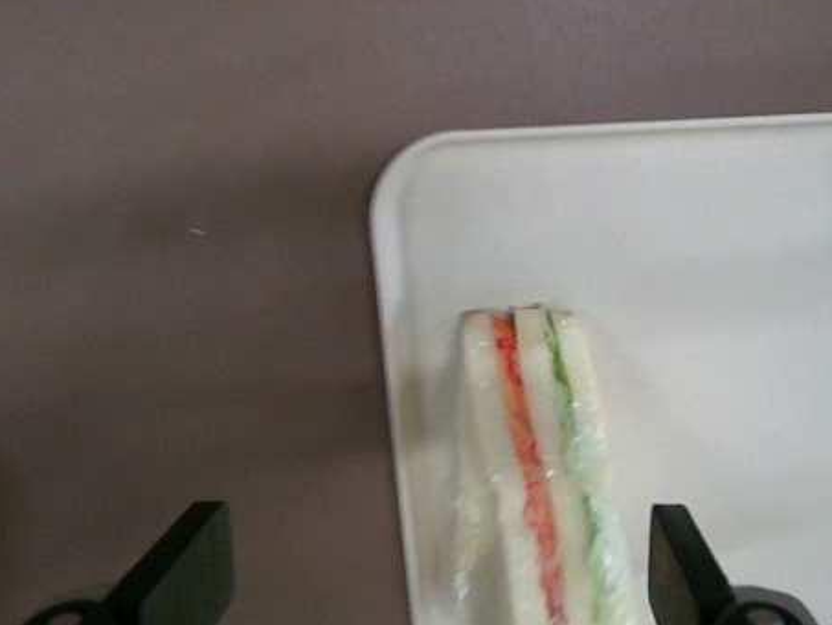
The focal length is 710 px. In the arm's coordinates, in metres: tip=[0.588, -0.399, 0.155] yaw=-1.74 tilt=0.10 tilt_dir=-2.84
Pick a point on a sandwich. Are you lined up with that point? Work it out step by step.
Sandwich: at (540, 515)
Going straight down, the gripper lands at: (453, 328)
Gap right in the image ~ 0.029 m
Gap up in the image ~ -0.048 m
Image right, in the arm's axes = (cos(yaw), sin(yaw)) = (cos(-1.74), sin(-1.74)) = (-0.168, -0.986)
Image up, in the arm's axes = (-sin(yaw), cos(yaw)) = (0.986, -0.168)
Move = gap right * image right + gap up * image up = 0.029 * (-0.168, -0.986) + (-0.048) * (0.986, -0.168) = (-0.052, -0.021) m
Goal = tip + move = (0.588, -0.399) + (-0.052, -0.021) = (0.536, -0.420) m
Length of the move = sqrt((-0.052)**2 + (-0.021)**2) = 0.056 m
Lined up (within 0.02 m)? 0.056 >= 0.02, so no
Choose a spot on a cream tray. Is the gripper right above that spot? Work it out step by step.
Cream tray: at (823, 311)
Going straight down, the gripper lands at: (453, 328)
Gap right in the image ~ 0.161 m
Gap up in the image ~ 0.003 m
Image right, in the arm's axes = (cos(yaw), sin(yaw)) = (cos(-1.74), sin(-1.74)) = (-0.168, -0.986)
Image up, in the arm's axes = (-sin(yaw), cos(yaw)) = (0.986, -0.168)
Move = gap right * image right + gap up * image up = 0.161 * (-0.168, -0.986) + 0.003 * (0.986, -0.168) = (-0.024, -0.159) m
Goal = tip + move = (0.588, -0.399) + (-0.024, -0.159) = (0.564, -0.558) m
Length of the move = sqrt((-0.024)**2 + (-0.159)**2) = 0.161 m
Lined up (within 0.02 m)? 0.161 >= 0.02, so no
